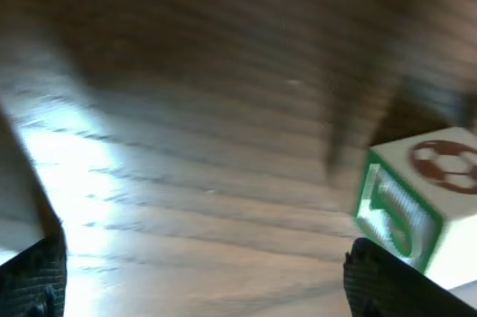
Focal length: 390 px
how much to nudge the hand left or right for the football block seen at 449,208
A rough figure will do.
6 centimeters right
